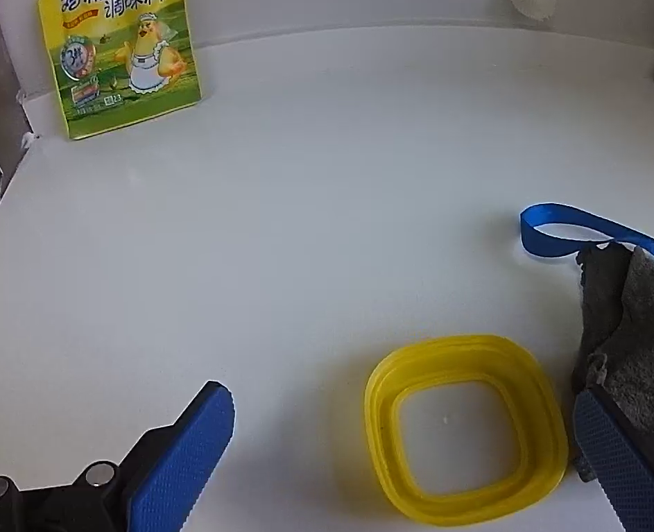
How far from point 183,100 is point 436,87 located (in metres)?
0.206

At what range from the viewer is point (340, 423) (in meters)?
0.160

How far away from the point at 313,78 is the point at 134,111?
15.1 centimetres

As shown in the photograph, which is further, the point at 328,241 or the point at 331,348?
the point at 328,241

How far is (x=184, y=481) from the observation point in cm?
8.5

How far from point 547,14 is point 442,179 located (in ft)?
0.725

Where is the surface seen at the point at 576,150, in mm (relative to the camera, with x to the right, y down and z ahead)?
(177, -85, 260)

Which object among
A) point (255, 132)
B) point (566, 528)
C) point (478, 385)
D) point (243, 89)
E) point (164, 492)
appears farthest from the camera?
point (243, 89)

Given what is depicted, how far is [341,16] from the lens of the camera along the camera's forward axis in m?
0.307

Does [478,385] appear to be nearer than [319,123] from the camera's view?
Yes

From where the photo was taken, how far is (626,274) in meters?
0.153

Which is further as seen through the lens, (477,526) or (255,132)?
(255,132)

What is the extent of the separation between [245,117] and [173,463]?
26.7cm

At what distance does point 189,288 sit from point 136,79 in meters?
0.194

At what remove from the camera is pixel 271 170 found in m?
0.258

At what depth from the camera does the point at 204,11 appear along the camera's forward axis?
0.938ft

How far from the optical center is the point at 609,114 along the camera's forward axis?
296 millimetres

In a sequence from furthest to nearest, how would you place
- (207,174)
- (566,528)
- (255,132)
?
(255,132) > (207,174) > (566,528)

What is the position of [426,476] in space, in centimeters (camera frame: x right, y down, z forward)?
(3.5, 7.9, 14.3)

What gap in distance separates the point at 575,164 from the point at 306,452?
0.249 m

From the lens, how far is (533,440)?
0.456 ft

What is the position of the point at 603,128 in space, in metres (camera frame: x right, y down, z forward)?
(0.221, -0.115, 0.281)

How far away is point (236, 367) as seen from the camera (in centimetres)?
17.8
